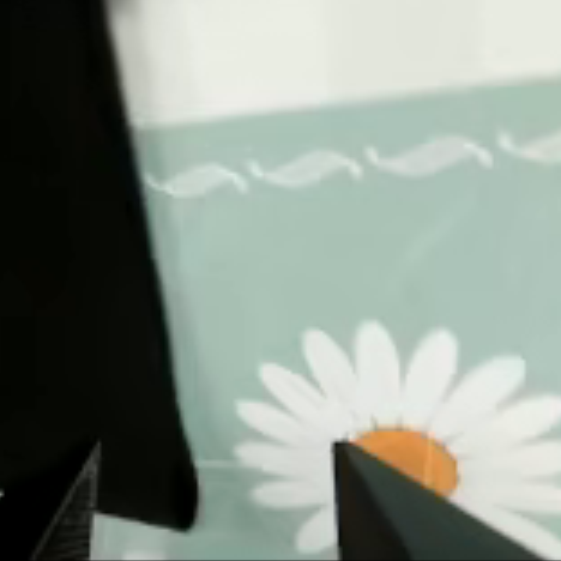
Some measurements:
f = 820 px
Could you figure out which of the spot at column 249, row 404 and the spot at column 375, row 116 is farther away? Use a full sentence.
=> Of the two, the spot at column 249, row 404 and the spot at column 375, row 116, the farther is the spot at column 249, row 404.
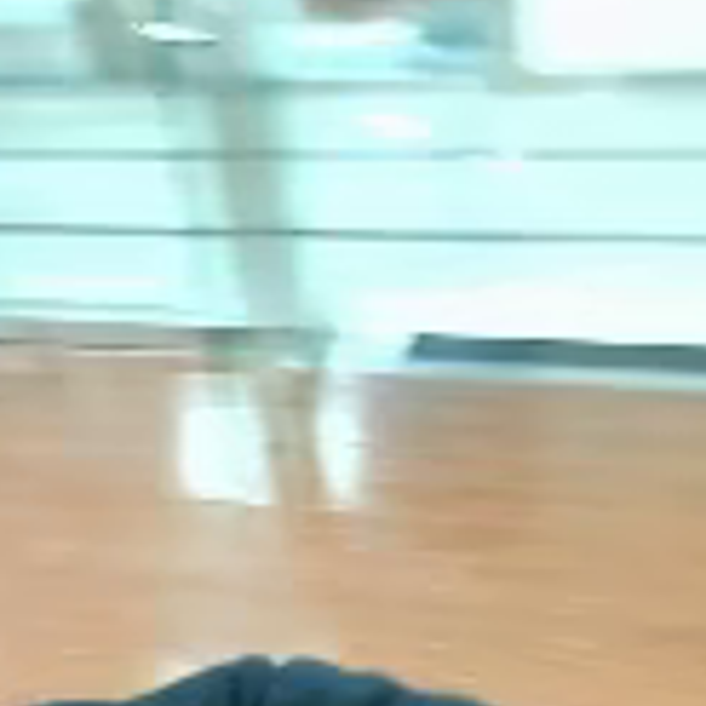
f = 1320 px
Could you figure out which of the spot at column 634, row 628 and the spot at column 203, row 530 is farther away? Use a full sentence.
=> Of the two, the spot at column 634, row 628 and the spot at column 203, row 530, the farther is the spot at column 203, row 530.
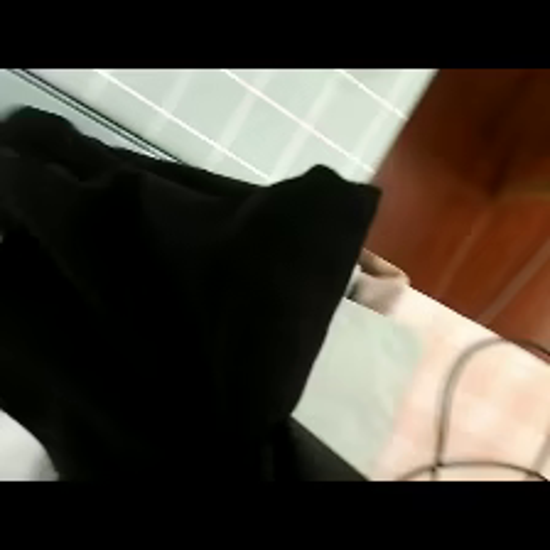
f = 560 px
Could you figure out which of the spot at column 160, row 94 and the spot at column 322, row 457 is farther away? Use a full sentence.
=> Of the two, the spot at column 160, row 94 and the spot at column 322, row 457, the farther is the spot at column 160, row 94.
